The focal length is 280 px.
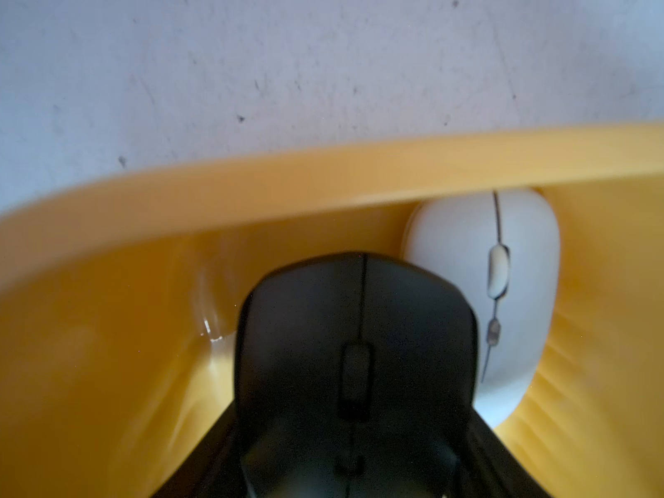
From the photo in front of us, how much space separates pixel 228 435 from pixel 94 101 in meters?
0.087

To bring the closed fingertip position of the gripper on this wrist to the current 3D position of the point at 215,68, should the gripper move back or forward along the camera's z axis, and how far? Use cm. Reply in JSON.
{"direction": "back", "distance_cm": 1.8}

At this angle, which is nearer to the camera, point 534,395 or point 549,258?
point 549,258

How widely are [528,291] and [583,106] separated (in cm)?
6.5

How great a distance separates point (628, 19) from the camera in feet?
0.274

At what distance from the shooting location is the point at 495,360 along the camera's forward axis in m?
0.089

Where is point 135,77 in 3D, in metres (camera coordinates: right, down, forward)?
(-0.052, -0.043, 0.076)

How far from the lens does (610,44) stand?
8.5 cm

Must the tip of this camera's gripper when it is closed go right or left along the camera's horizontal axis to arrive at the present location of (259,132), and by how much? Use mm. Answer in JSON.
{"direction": "left", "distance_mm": 27}

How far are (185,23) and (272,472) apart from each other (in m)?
0.104

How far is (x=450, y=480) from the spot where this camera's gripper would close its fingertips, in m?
0.040

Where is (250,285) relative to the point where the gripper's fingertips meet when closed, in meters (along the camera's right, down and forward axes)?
(-0.034, -0.037, 0.004)

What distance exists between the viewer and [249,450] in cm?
6.6

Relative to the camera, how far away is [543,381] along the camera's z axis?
0.116 metres

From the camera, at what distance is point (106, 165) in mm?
83

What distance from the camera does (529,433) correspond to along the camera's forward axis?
12.7cm

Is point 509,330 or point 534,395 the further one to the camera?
point 534,395

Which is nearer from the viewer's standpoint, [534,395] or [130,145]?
[130,145]

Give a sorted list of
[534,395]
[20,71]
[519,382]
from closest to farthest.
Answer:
[20,71]
[519,382]
[534,395]

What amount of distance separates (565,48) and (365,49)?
0.066 meters

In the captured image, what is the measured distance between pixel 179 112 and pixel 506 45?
0.100 metres

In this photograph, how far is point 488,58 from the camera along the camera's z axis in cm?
8.3

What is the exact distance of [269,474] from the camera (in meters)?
0.063

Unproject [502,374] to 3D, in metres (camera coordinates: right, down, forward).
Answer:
(0.058, 0.039, 0.091)

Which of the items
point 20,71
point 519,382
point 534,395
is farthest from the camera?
point 534,395

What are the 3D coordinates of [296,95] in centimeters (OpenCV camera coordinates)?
(-1.0, -4.2, 8.2)

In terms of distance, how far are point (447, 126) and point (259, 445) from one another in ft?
0.324
